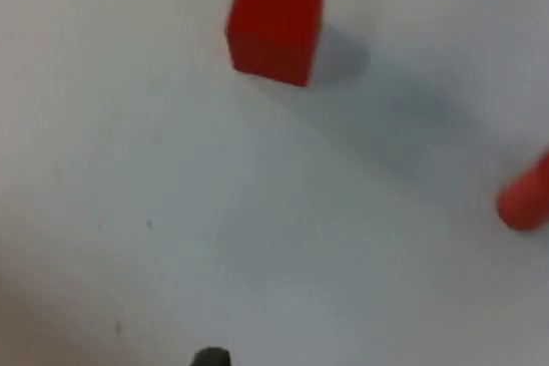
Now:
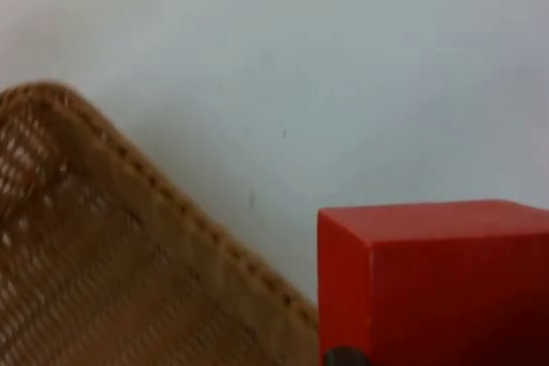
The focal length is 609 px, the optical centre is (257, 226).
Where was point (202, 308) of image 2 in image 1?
out of view
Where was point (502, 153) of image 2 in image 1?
[410, 211]
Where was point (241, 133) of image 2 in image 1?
[90, 234]
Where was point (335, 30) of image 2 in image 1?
[190, 83]
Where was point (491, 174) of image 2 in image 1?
[400, 241]
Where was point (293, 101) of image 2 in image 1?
[149, 182]
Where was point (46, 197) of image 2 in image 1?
out of view
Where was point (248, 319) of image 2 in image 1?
out of view
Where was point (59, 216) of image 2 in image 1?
out of view
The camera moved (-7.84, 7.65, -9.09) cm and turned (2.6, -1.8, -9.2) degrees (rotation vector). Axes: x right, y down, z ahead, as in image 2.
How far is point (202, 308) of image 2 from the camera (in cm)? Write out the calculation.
Match in image 1: out of view, so can't triangulate
Depth ≈ 41.8 cm
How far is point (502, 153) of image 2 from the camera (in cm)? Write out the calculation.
Match in image 1: (410, 211)
Lens distortion: small
With the camera's turn undone = (410, 211) rotated by (-2.6, 1.8, 9.2) degrees = (429, 265)
Disparity in y = 265 - 153 = 112 px
Pixels from centre = 265 - 226 = 39 px
Depth = (focal length * move down - pixels from centre * move ahead) / disparity = (609 * 7.65 - 39 * (-9.09)) / 112 = (4658.85 - (-354.51)) / 112 = 5013.36 / 112 = 44.8 cm
